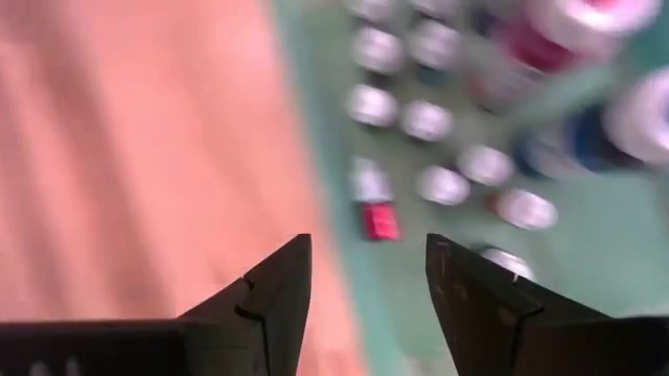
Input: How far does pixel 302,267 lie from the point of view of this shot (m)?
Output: 0.086 m
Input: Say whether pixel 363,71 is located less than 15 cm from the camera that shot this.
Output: no
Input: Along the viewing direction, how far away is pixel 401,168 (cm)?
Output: 20.7 cm
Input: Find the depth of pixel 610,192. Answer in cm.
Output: 19.5 cm
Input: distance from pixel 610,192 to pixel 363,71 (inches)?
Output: 6.4 in
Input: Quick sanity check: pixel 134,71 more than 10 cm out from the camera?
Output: yes
